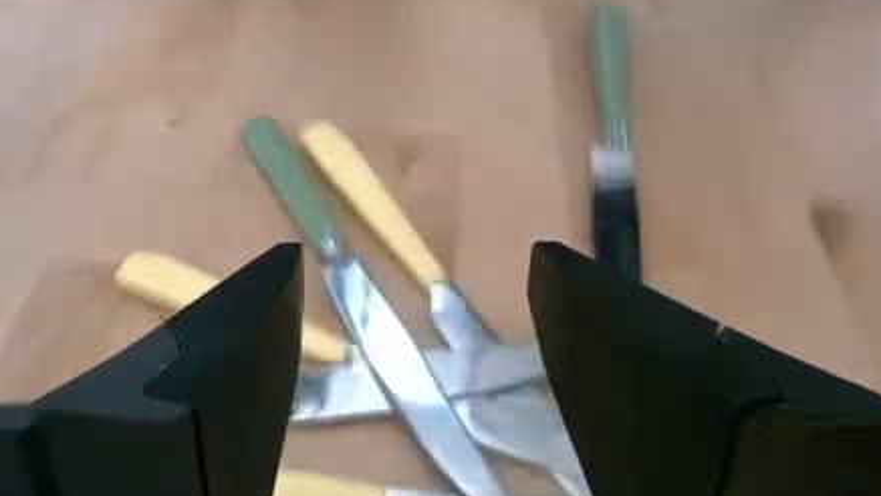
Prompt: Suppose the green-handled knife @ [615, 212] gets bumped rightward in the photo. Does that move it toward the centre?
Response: No.

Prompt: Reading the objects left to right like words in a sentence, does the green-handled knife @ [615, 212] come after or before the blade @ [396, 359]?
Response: After.

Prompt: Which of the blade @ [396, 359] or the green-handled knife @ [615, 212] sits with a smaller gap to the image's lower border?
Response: The blade.

